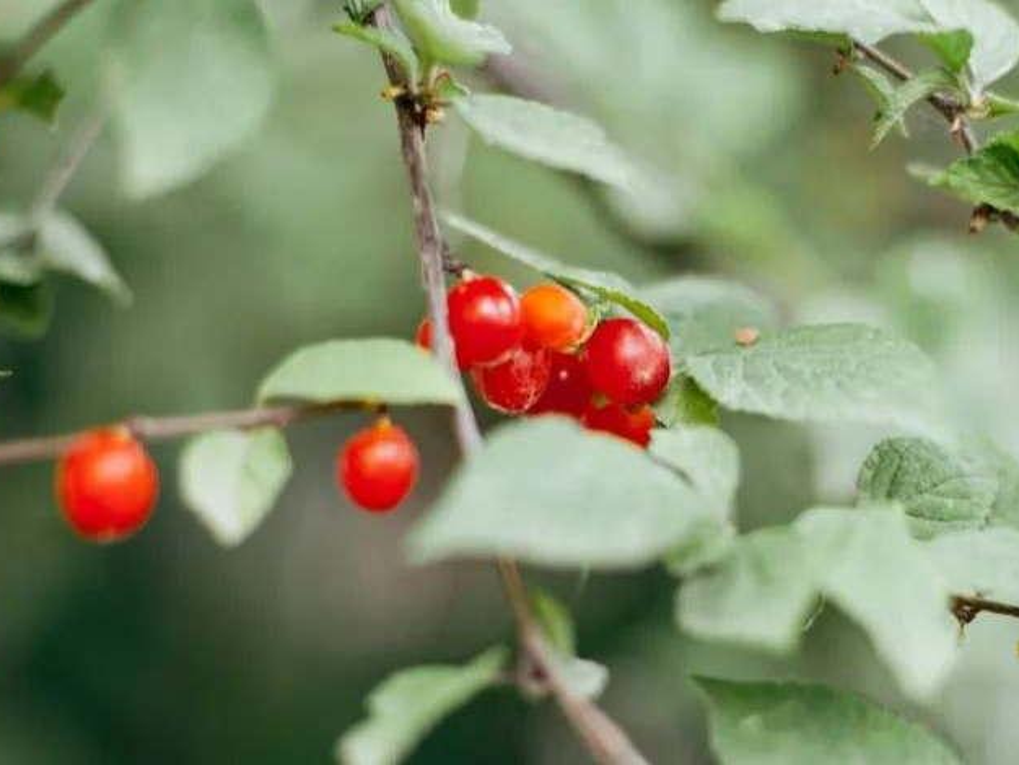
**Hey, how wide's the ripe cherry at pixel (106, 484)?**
Best guess: 0.5 inches.

